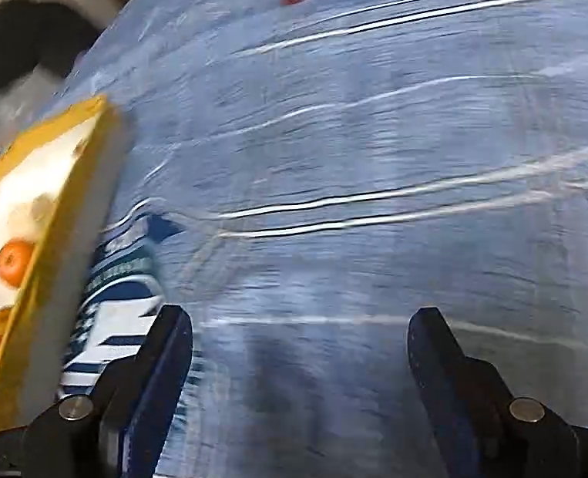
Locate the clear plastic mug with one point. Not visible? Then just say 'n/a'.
n/a
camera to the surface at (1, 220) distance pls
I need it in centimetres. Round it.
38 centimeters
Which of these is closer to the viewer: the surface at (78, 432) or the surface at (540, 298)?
The surface at (78, 432)
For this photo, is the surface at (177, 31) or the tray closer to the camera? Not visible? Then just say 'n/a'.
The tray
